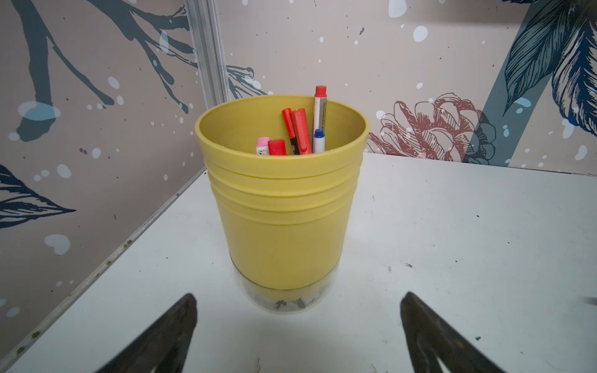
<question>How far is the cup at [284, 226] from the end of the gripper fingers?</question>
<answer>The cup at [284, 226] lies roughly 43 mm from the fingertips.</answer>
